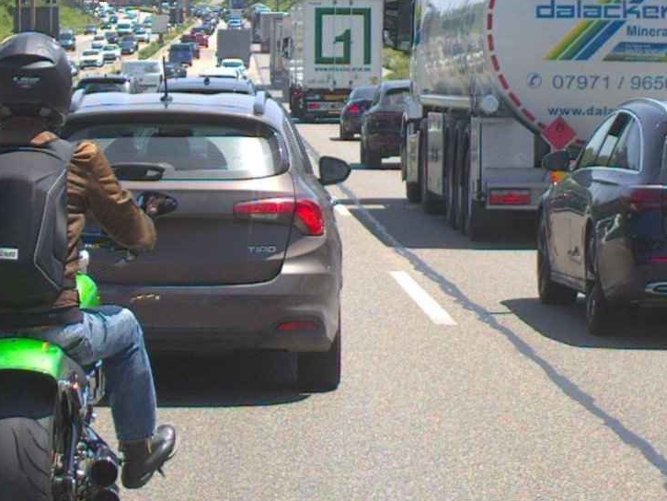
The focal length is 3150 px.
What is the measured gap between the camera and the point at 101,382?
9663mm

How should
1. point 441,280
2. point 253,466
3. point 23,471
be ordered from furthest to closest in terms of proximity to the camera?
point 441,280 > point 253,466 > point 23,471

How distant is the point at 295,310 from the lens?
1480 centimetres

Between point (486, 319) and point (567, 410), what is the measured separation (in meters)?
5.71

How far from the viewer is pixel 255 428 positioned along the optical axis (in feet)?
46.0

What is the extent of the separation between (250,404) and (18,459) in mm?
6307

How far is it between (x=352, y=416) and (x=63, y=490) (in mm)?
5740

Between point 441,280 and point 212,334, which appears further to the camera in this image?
point 441,280

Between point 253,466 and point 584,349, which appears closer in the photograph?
point 253,466

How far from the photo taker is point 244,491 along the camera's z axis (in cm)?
1182

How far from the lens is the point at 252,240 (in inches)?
584

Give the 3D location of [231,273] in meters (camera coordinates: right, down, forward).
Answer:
(-0.48, 0.11, 14.81)

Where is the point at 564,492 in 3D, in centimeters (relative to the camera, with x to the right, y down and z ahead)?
(87, 90, 1194)

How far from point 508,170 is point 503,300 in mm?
8049

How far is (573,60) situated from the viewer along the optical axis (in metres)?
30.8

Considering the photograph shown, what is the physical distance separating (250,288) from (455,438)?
1527mm

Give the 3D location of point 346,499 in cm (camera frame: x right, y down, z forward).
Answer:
(5, 90, 1156)

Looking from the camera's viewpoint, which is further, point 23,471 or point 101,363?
point 101,363

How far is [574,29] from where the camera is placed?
30.7 metres

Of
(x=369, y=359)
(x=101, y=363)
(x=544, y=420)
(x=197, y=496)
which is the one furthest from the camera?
(x=369, y=359)

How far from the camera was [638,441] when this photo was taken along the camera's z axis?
13735mm

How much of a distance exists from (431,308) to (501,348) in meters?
3.38

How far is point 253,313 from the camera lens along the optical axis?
14.8 meters
